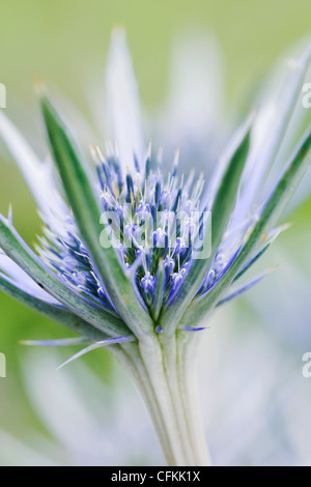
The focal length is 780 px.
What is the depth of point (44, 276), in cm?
8.0
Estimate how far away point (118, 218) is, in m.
0.09
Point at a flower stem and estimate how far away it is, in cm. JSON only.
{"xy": [169, 396], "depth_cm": 9.2}
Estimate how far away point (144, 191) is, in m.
0.10
